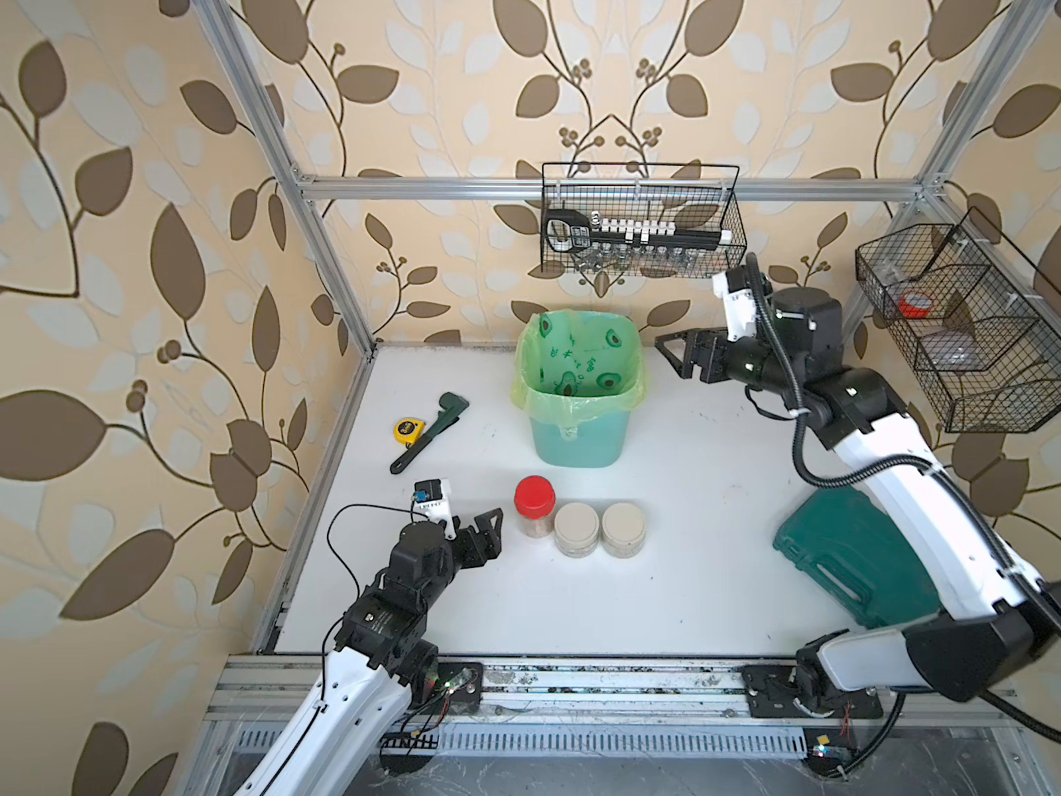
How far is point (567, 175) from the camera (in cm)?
92.9
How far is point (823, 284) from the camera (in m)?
1.105
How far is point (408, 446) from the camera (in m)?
1.029
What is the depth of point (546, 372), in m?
0.992
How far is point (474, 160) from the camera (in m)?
0.909
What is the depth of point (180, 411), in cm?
68.8
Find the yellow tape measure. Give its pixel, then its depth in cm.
(407, 430), 104.1 cm
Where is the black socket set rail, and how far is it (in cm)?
(564, 229), 86.3 cm
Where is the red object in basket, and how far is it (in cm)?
(908, 310), 82.4 cm
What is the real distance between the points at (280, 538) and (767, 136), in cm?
115.5
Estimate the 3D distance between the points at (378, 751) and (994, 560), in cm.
79.6
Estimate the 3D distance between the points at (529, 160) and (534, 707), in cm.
92.4
